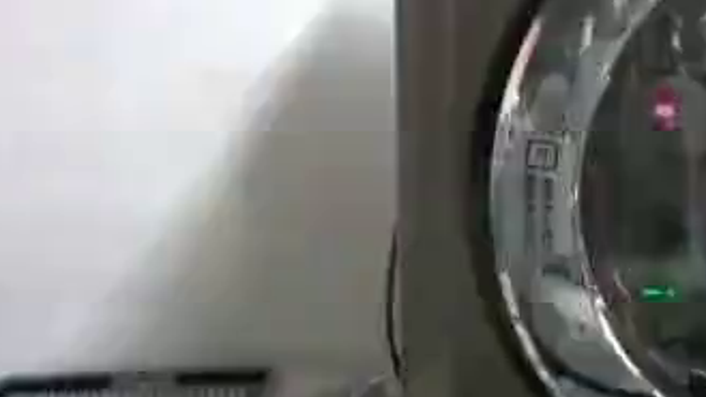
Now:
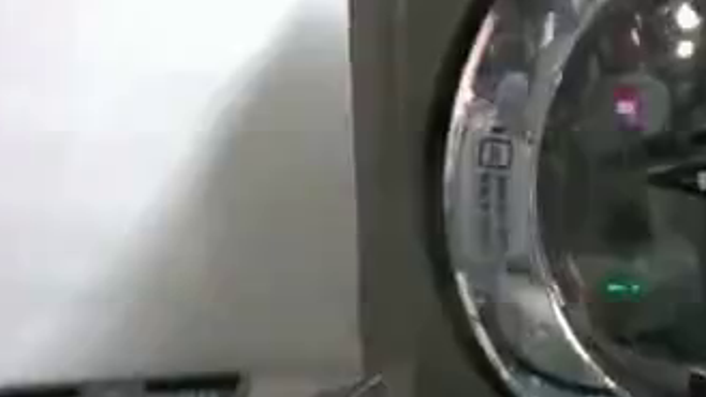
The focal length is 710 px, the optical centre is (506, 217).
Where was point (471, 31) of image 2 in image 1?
[519, 32]
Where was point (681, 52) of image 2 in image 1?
out of view
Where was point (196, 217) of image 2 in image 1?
[229, 213]
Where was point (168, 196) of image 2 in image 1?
[202, 191]
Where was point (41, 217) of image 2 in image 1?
[79, 210]
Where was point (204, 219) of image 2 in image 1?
[237, 215]
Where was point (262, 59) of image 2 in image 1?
[298, 57]
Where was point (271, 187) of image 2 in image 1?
[303, 185]
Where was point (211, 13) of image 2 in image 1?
[249, 12]
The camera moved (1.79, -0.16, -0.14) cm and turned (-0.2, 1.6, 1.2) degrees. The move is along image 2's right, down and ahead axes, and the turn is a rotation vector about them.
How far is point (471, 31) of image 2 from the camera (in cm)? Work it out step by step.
Match in image 1: (519, 32)
Lens distortion: small
Without the rotation = (519, 32) rotated by (0.2, -1.6, -1.2) degrees = (495, 29)
Shift in x = 495 - 471 = 24 px
Pixels from centre = 495 - 506 = -11 px
Depth = (focal length × move right - pixels from centre × move ahead) / shift = (710 × 1.79 - (-11) × (-0.14)) / 24 = (1270.9 - 1.54) / 24 = 1269.36 / 24 = 52.9 cm
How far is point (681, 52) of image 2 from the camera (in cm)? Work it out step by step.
Match in image 1: out of view, so can't triangulate
Depth ≈ 58.7 cm
